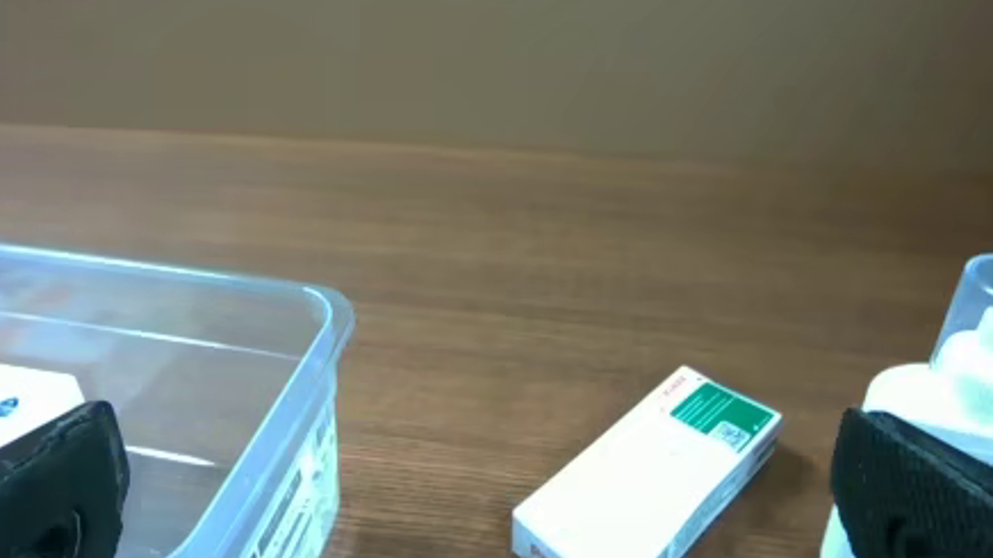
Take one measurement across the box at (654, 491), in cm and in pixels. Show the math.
Actual size ≈ 5.2 cm
Edge pixels: (604, 432), (694, 538)
Apparent size = √((694 − 604)² + (538 − 432)²) = 139 px
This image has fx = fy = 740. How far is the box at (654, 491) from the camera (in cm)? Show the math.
Distance from the camera = focal length × actual size ÷ apparent size = 740 × 5.2 ÷ 139 = 27.7 cm
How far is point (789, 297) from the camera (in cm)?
44.8
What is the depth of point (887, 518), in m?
0.08
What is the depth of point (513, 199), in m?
0.56
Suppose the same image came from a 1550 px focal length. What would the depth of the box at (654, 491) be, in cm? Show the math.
Distance from the camera = focal length × actual size ÷ apparent size = 1550 × 5.2 ÷ 139 = 58.0 cm
